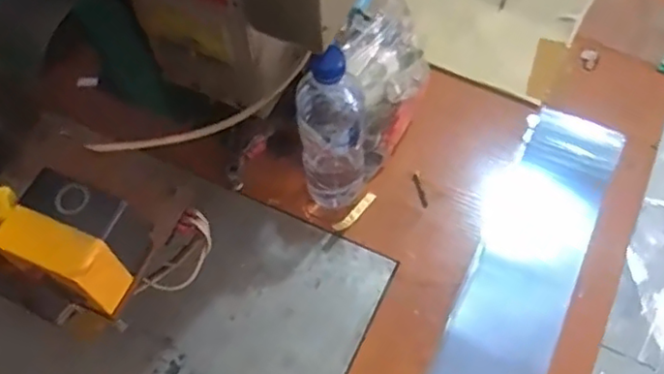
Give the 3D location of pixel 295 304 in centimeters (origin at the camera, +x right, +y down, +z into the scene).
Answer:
(-4.0, 12.9, 69.7)

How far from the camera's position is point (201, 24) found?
0.577 metres

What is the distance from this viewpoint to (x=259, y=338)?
0.680 m

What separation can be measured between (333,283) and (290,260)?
55 mm

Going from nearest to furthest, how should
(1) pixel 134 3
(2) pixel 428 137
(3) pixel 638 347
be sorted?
1. (1) pixel 134 3
2. (2) pixel 428 137
3. (3) pixel 638 347

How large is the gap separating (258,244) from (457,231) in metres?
0.227

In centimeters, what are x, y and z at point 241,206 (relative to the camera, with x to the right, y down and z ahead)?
(-10.2, 2.2, 71.9)

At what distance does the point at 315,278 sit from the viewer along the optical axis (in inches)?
27.85

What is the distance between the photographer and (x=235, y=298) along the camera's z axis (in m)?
0.699

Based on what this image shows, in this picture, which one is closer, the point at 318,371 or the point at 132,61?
the point at 318,371

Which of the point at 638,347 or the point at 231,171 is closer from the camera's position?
the point at 231,171

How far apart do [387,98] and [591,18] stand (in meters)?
0.378

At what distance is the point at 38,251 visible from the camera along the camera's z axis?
426 millimetres

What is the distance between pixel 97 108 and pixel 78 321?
350 millimetres

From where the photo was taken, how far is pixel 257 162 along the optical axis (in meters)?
0.714

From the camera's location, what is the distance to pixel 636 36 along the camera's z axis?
878mm

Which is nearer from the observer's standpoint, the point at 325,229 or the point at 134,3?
the point at 134,3

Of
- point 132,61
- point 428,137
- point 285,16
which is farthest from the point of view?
point 132,61

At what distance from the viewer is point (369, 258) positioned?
2.352ft

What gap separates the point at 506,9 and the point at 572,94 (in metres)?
0.157

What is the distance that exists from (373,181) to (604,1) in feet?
1.472

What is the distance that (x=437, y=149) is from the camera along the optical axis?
2.548 feet

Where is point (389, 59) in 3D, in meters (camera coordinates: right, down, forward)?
(0.064, -0.141, 0.706)
